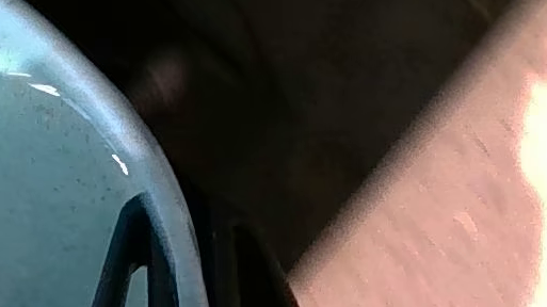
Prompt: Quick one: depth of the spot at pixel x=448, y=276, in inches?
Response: Around 7.1 inches

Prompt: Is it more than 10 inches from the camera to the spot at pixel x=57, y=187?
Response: Nope

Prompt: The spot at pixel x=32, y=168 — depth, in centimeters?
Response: Around 13.9 centimeters

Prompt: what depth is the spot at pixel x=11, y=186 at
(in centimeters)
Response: Around 14.0 centimeters

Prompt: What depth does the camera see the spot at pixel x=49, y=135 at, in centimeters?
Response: Around 13.8 centimeters

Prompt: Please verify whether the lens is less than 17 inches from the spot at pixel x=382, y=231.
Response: Yep

